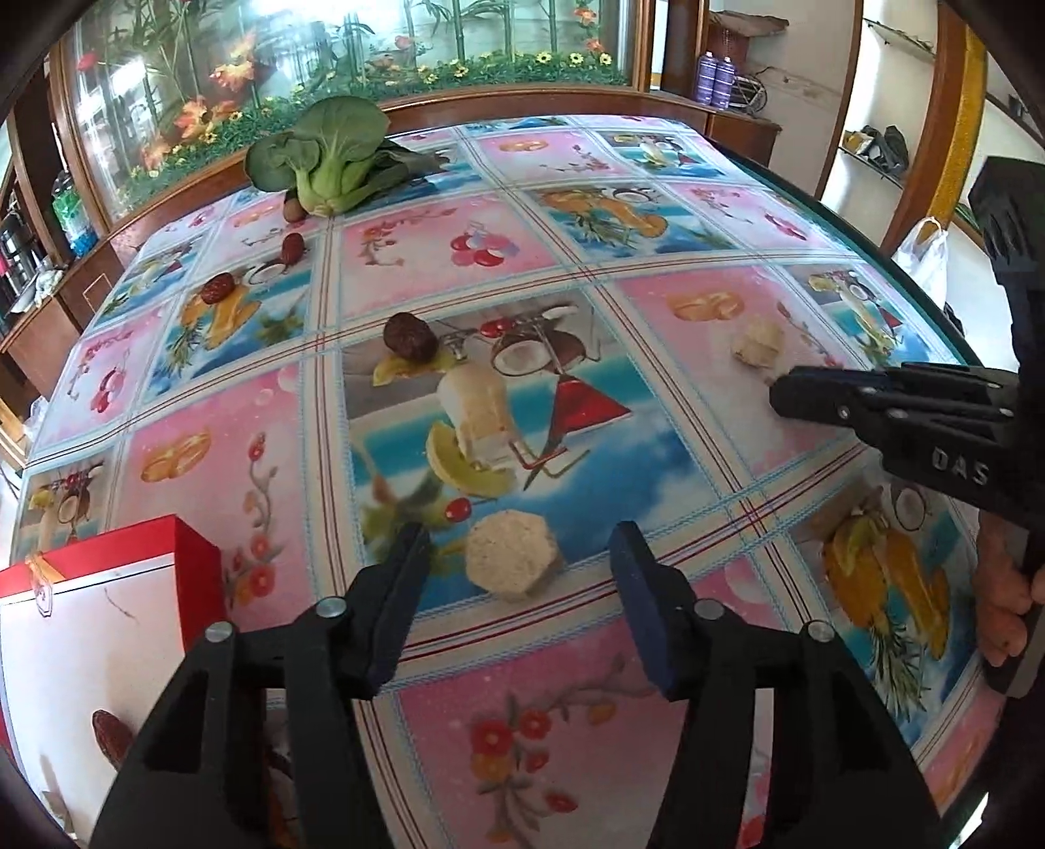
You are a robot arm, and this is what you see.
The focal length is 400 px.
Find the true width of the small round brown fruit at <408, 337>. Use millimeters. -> 18
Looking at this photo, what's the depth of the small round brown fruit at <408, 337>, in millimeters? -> 161
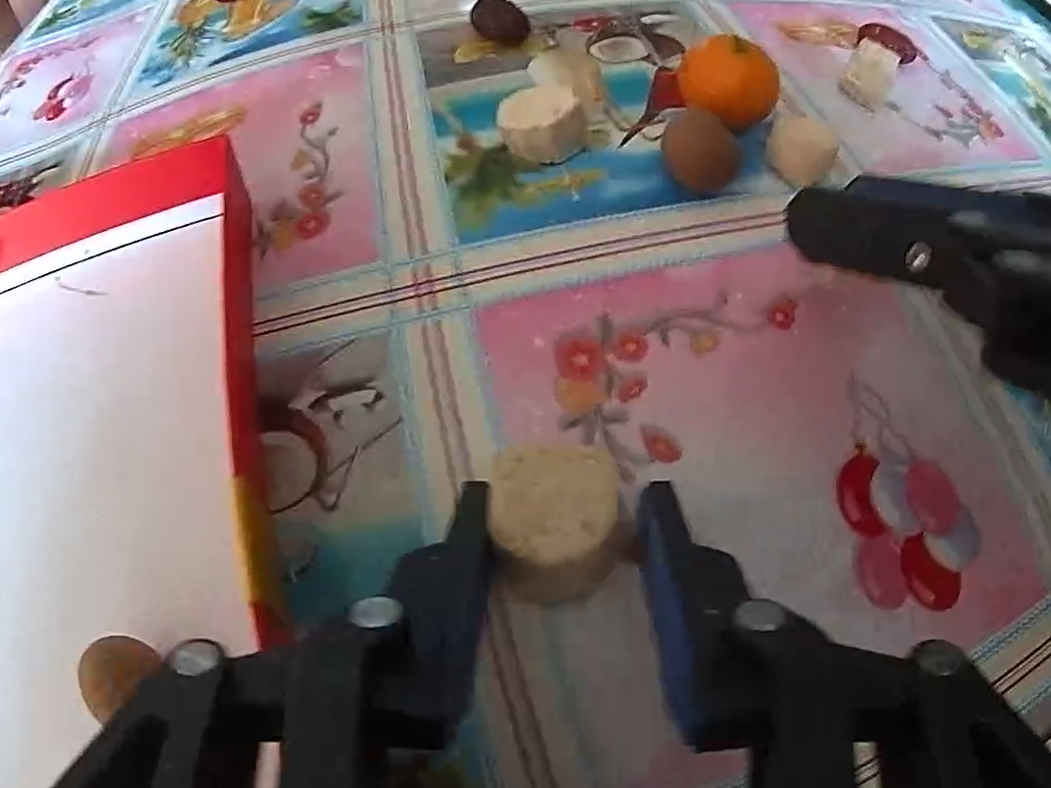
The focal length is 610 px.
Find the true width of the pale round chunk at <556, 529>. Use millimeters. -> 24
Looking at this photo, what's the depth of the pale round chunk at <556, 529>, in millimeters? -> 104
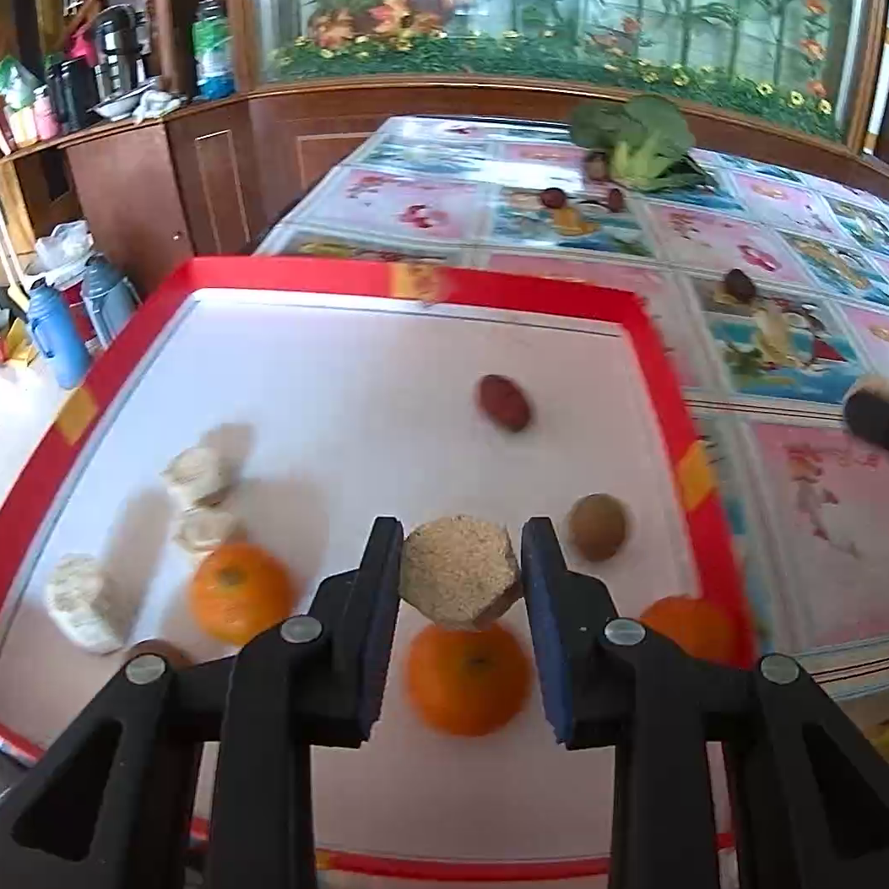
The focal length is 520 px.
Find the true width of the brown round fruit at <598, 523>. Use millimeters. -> 22
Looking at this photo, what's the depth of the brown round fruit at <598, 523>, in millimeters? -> 168
